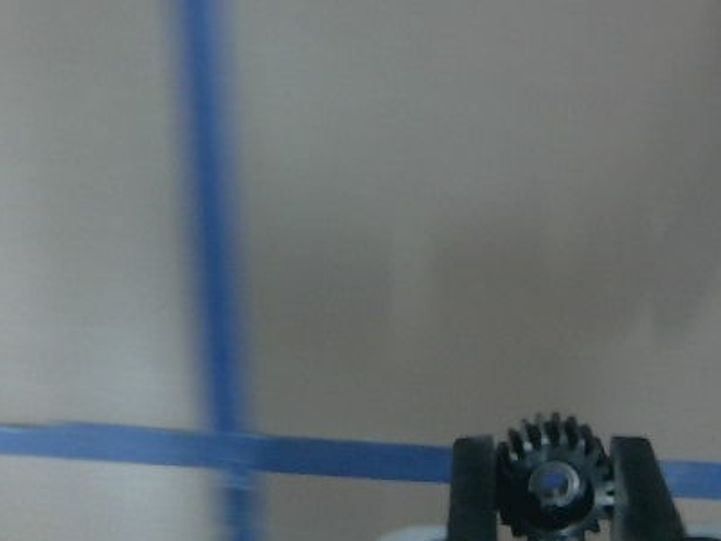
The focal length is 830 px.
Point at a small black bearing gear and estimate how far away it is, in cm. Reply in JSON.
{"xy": [556, 478], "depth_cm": 14.2}
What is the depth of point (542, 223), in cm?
19.2
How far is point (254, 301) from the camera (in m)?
0.196
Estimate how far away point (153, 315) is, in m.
0.196
